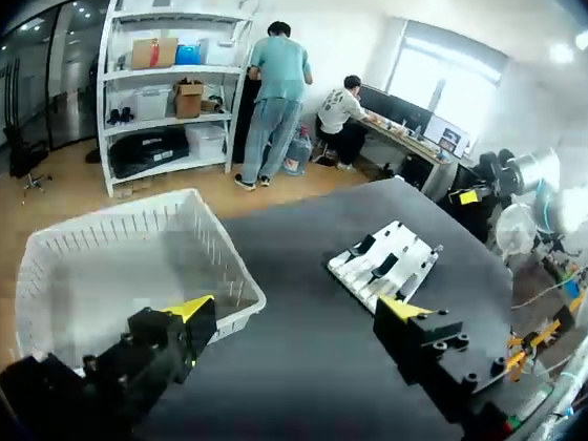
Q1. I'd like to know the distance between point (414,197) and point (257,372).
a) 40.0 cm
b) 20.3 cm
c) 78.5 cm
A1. c) 78.5 cm

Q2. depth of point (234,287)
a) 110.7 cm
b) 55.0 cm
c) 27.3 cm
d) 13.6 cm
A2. c) 27.3 cm

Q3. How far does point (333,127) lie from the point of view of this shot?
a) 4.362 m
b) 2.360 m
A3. b) 2.360 m

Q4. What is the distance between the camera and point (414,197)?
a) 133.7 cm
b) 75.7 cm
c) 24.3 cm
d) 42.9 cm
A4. b) 75.7 cm

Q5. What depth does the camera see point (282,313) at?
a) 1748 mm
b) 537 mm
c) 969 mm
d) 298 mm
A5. d) 298 mm

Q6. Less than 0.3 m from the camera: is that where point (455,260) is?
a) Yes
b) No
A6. b) No

